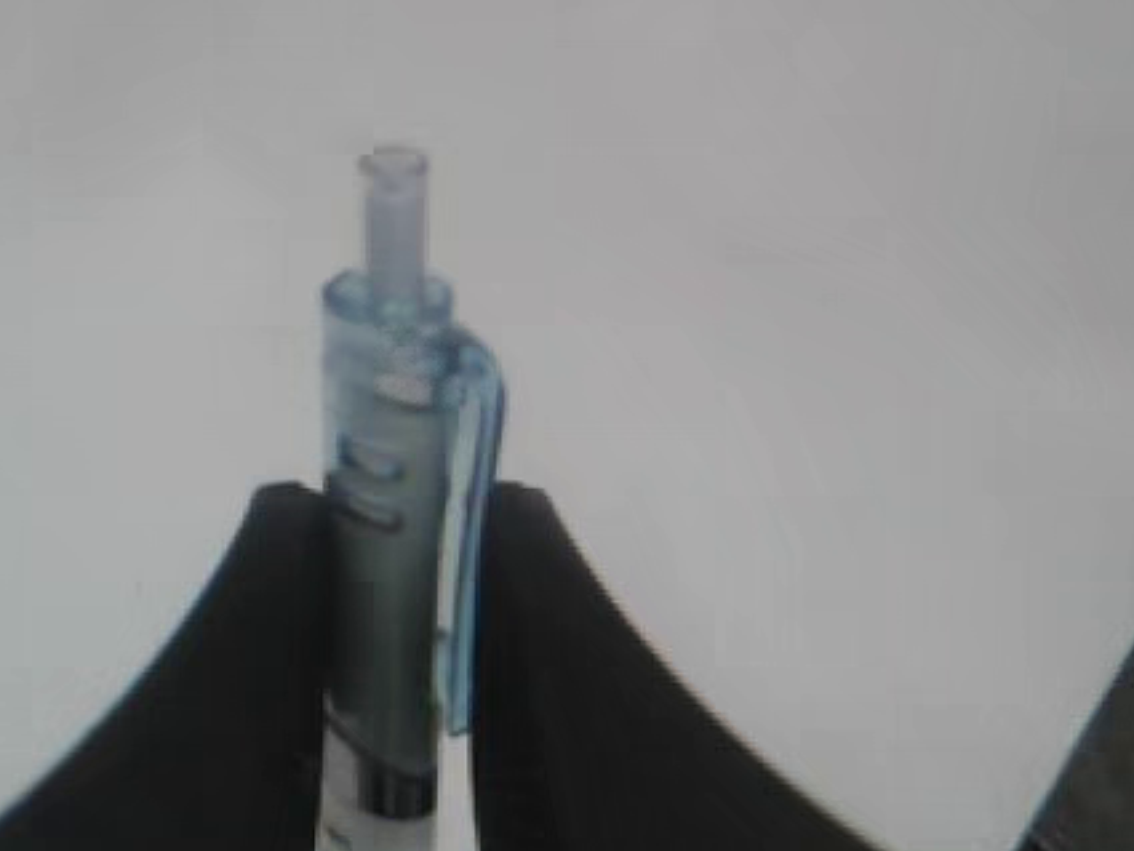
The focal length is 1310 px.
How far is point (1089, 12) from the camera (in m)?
0.355
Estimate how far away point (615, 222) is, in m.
0.321
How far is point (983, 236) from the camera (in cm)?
32.5
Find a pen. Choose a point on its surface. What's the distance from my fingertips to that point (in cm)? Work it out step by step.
Where the fingertips would meet: at (399, 586), depth: about 12.0 cm
Pen: at (412, 382), depth: about 10.4 cm
Ahead = object depth - fingertip depth = 10.4 - 12.0 = -1.6 cm
Right of the fingertips: about 0.1 cm
Down from the fingertips: about -2.0 cm
Total distance = sqrt(ahead^2 + right^2 + down^2) = sqrt((-1.6)^2 + 0.1^2 + (-2.0)^2) = 2.6 cm
